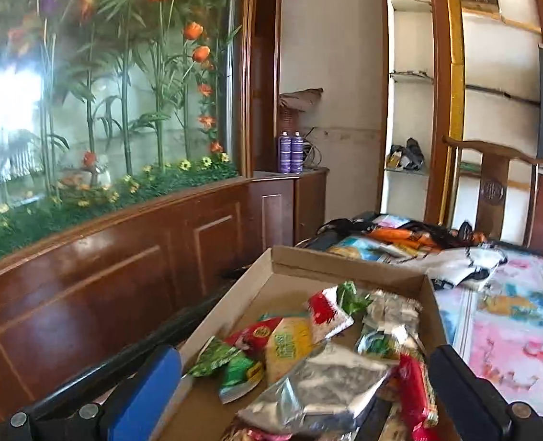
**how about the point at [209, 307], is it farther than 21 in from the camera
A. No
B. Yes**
A.

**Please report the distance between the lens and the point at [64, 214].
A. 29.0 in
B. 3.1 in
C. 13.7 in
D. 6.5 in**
A.

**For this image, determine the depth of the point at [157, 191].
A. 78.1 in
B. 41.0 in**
B.

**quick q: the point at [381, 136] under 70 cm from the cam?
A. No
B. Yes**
A.

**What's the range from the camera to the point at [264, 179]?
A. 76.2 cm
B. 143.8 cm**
B.

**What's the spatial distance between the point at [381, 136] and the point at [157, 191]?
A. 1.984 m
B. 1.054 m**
B.

